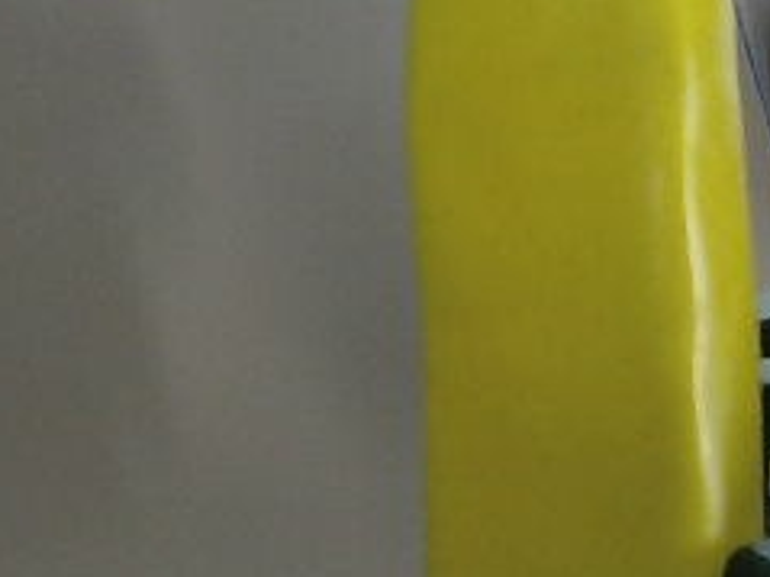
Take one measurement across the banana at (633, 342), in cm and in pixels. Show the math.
Actual size ≈ 3.6 cm
Opposite edges: (427, 347), (756, 340)
Size in the image = √((756 − 427)² + (347 − 340)²) = 329 px
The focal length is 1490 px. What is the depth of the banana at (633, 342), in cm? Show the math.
Distance from the camera = focal length × actual size ÷ size in the image = 1490 × 3.6 ÷ 329 = 16.3 cm
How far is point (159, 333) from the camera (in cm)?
51.1
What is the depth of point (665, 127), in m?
0.149
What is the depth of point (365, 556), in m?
0.579
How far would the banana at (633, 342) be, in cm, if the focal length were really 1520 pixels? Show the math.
Distance from the camera = focal length × actual size ÷ size in the image = 1520 × 3.6 ÷ 329 = 16.6 cm
